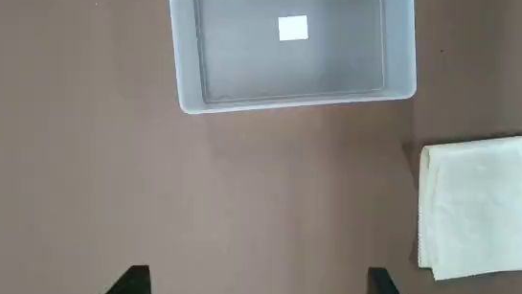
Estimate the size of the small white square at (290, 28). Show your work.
Actual size ≈ 4.7 cm
Edge pixels: (278, 29), (307, 27)
Size in pixels = √((307 - 278)² + (29 - 27)²) = 29 px
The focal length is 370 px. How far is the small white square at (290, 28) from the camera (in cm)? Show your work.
Depth = focal length · actual size / size in pixels = 370 · 4.7 / 29 = 60.0 cm
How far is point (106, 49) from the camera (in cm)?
59.3
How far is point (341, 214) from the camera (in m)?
0.63
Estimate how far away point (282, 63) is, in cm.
59.8
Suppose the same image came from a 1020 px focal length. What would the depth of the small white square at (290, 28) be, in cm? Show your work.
Depth = focal length · actual size / size in pixels = 1020 · 4.7 / 29 = 165.3 cm
